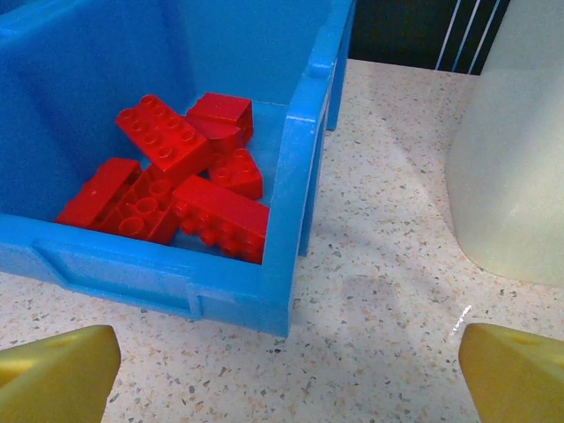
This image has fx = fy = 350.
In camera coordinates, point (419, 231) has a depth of 22.3 cm.
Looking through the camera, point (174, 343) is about 17.2 cm away.
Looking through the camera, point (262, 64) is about 29.1 cm away.
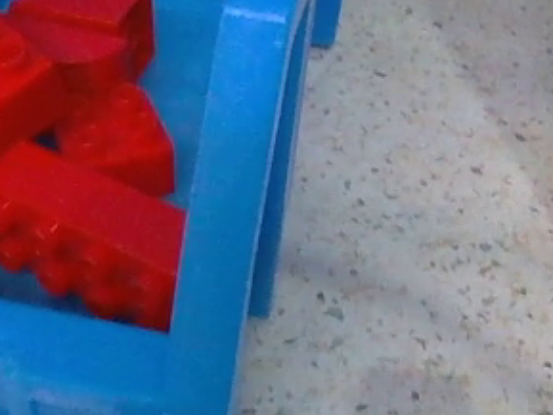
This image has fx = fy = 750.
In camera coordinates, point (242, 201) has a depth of 11.6 cm.
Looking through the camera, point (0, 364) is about 13.0 cm away.
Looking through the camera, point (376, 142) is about 26.5 cm away.
